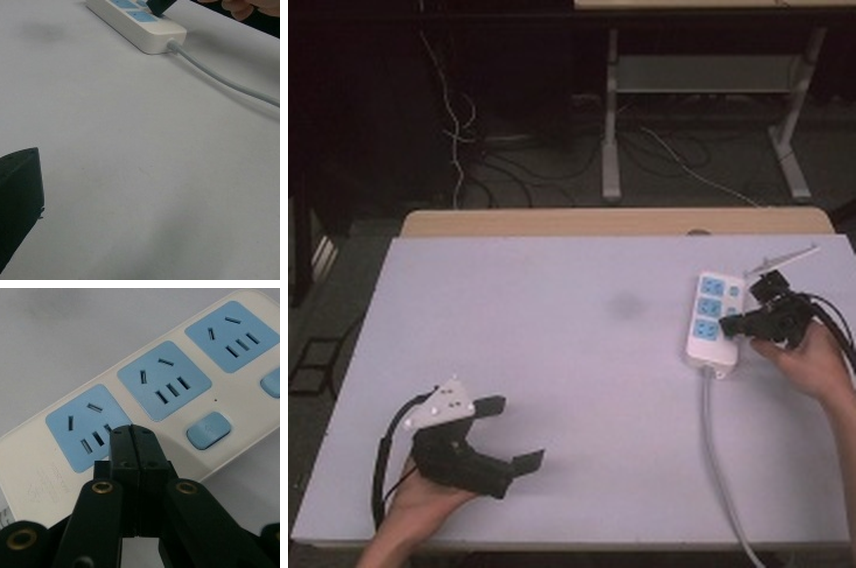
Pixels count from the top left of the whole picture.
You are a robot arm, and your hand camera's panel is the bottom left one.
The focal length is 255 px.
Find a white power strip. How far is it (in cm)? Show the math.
Position in the image: (182, 398)
Edge pixels: (129, 355), (206, 476)
Apparent size = √((206 − 129)² + (476 − 355)²) = 143 px
Physical size ≈ 6.9 cm
Distance = focal length × physical size ÷ apparent size = 255 × 6.9 ÷ 143 = 12.3 cm
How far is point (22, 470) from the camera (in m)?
0.116
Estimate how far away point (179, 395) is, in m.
0.117
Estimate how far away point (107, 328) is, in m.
0.173
